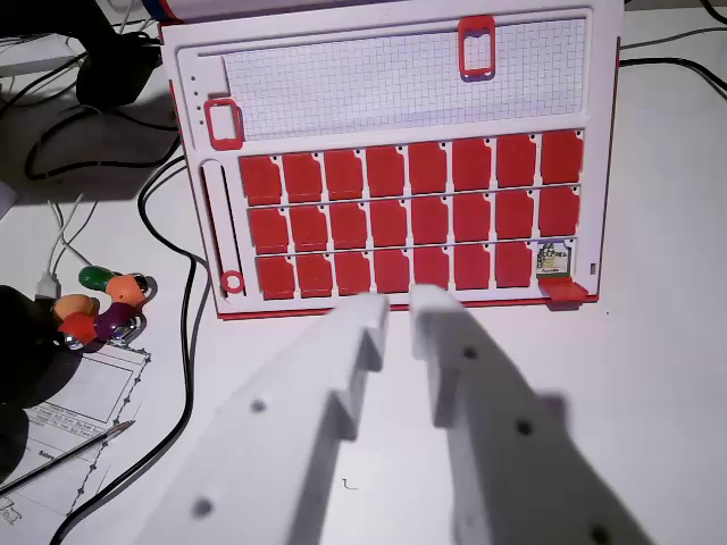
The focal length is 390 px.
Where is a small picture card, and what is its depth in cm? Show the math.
Pixel: (553, 258)
Opposite edges: (537, 260), (569, 260)
Size in pixels = 569 - 537 = 32 px
Real size ≈ 2.4 cm
Distance = focal length · real size / size in pixels = 390 · 2.4 / 32 = 29.2 cm
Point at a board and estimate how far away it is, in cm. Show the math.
Pixel: (392, 170)
Opposite edges: (190, 165), (609, 146)
Size in pixels = √((609 - 190)² + (165 - 146)²) = 419 px
Real size ≈ 30.3 cm
Distance = focal length · real size / size in pixels = 390 · 30.3 / 419 = 28.2 cm
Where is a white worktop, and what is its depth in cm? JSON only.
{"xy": [669, 375], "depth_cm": 28.3}
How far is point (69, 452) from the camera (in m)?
0.297
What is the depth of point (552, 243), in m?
0.300
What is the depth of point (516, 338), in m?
0.307
